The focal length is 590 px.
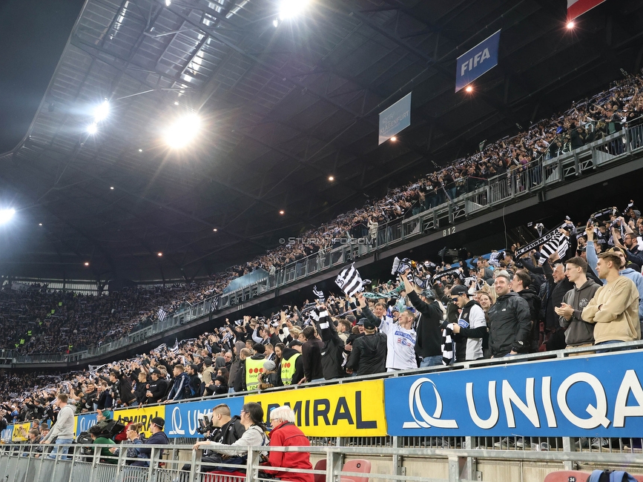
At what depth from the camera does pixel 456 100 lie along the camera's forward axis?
963 inches

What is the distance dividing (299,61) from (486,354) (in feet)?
55.6

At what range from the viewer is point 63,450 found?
1087cm

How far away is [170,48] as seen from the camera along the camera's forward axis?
22.3 meters

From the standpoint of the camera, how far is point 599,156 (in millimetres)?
15712

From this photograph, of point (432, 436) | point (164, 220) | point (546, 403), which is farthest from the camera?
point (164, 220)

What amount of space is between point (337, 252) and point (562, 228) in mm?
15733

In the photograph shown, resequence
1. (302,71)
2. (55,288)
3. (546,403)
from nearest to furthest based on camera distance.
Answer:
(546,403), (302,71), (55,288)

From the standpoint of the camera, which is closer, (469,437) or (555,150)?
(469,437)

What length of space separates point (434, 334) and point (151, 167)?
26841 millimetres

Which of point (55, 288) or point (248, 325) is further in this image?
point (55, 288)

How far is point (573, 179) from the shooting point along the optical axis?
16372mm

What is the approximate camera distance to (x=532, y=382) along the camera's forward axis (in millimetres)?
5692

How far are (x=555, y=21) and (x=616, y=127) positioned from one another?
5.91 metres

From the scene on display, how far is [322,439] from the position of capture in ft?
29.1

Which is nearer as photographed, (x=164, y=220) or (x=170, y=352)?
(x=170, y=352)

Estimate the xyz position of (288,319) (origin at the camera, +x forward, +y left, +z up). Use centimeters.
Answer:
(1570, 88, -207)

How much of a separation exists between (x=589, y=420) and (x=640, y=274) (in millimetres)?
1984

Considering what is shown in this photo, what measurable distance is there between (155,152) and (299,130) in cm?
802

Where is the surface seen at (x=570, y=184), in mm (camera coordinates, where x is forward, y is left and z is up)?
(16451, -6953, 1583)

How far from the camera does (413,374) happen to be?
7376 mm

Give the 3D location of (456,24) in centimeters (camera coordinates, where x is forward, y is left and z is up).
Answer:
(2007, -459, 737)

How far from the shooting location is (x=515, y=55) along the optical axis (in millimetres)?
21528
